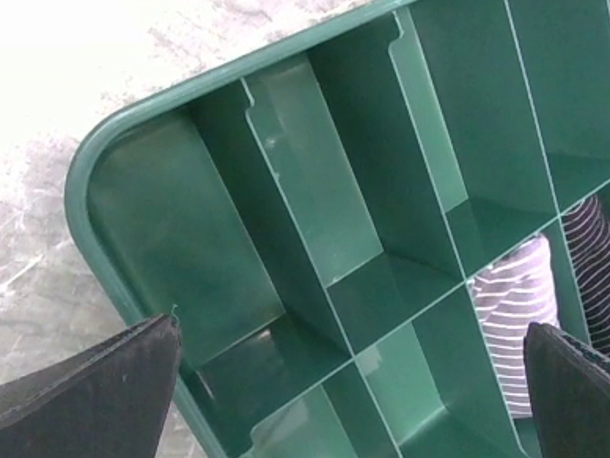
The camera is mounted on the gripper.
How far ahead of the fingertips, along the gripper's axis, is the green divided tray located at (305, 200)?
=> About 126 mm
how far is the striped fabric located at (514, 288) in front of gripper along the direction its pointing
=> About 93 mm
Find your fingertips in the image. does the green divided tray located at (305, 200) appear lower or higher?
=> Higher
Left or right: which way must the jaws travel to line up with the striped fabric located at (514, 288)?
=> Right
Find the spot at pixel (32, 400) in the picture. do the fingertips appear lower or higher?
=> Higher
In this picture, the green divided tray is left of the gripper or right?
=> Left
